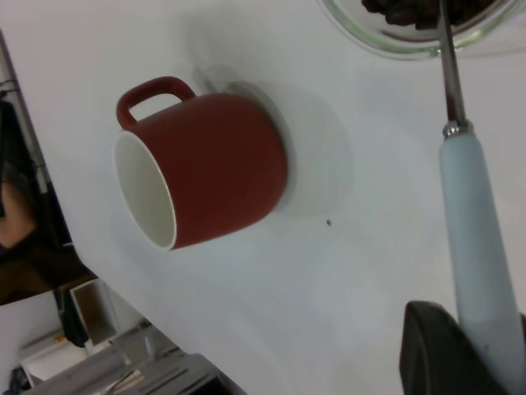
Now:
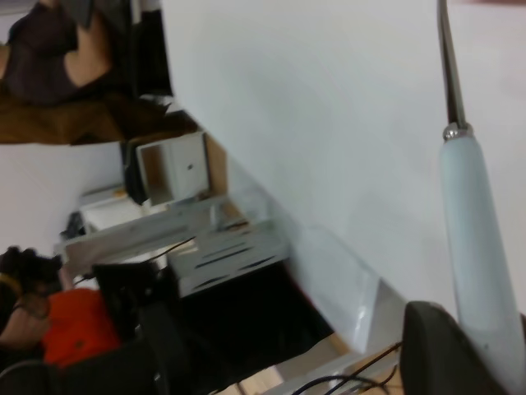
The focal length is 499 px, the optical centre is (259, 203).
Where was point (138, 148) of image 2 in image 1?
[71, 291]
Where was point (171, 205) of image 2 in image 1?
[113, 340]
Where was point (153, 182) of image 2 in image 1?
[91, 320]
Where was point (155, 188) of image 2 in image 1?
[95, 327]
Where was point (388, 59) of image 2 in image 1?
hidden
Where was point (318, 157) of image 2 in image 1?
[180, 301]
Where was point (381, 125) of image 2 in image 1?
[205, 278]
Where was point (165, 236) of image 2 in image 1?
[104, 377]
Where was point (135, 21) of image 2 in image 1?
[42, 191]
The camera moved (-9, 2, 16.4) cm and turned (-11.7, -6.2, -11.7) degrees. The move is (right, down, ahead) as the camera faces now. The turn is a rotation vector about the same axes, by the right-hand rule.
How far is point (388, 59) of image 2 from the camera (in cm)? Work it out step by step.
In image 1: hidden, so can't triangulate
Depth by eye ≈ 33.1 cm
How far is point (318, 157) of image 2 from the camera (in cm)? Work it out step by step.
In image 1: (180, 301)
Lens distortion: small
Corrected for the turn = (180, 301) rotated by (11.7, 6.2, 11.7) degrees = (228, 186)
Disparity in x = 228 − 318 = -90 px
Pixels from centre = 228 − 259 = -31 px
Depth = (focal length × move right − pixels from centre × move ahead) / disparity = (499 × (-9) − (-31) × 16.4) / (-90) = (-4491 − (-508.4)) / (-90) = -3982.6 / (-90) = 44.3 cm
